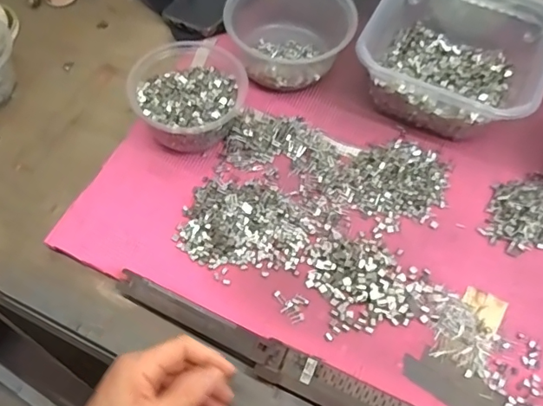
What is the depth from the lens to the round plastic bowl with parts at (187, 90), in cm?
50.3
